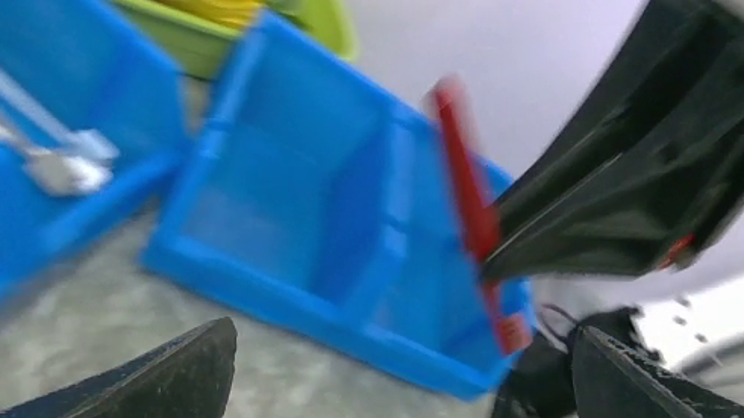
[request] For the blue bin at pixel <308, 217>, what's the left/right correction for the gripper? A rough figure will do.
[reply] 11 centimeters to the left.
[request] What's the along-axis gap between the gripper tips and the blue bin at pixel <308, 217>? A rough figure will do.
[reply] 31 centimeters.
